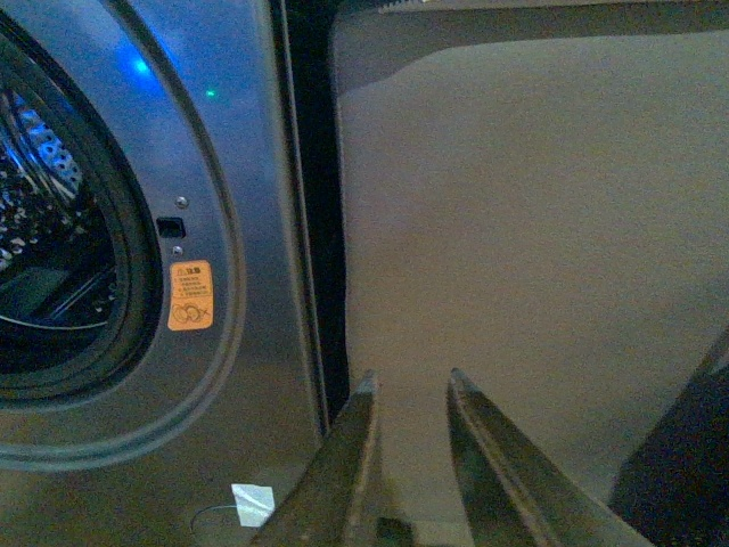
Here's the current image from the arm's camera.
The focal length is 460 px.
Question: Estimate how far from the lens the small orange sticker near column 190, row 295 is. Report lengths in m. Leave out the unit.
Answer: 0.346

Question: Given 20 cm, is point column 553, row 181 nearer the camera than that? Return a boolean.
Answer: False

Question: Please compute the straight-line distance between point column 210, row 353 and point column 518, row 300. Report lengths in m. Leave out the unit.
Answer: 0.251

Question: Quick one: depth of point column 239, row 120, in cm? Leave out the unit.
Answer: 27.5

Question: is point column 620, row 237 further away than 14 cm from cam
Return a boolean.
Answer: True

